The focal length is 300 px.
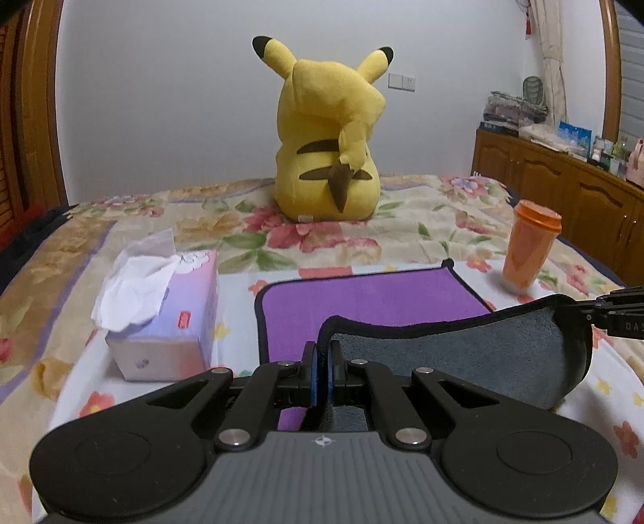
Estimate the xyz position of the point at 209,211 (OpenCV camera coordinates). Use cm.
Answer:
(-27.2, -15.8, 65.7)

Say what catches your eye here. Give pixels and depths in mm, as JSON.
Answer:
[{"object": "tissue box", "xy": [168, 323], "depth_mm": 221}, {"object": "plush", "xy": [328, 137], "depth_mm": 547}, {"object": "towel", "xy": [362, 300], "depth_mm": 355}, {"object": "bed", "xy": [422, 218], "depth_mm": 670}]

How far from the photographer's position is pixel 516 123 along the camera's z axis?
4.290ft

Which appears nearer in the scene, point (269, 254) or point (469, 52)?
point (269, 254)

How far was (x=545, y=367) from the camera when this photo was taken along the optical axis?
0.191 m

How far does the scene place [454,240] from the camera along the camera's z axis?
1.911ft

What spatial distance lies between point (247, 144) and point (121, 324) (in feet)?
4.590

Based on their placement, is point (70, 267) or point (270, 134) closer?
point (70, 267)

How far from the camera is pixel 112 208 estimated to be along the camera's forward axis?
0.603 m

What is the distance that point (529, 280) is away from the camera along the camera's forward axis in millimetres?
377

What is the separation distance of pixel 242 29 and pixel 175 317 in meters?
1.514

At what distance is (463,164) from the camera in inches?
67.49

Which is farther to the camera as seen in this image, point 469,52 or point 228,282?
point 469,52

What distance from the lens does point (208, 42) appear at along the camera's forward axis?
1.031 meters

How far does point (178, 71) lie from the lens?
1.075 metres

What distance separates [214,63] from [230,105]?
0.252 meters

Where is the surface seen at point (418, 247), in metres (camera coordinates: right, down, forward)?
(0.174, -0.059, 0.539)

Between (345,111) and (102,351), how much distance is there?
53.1cm
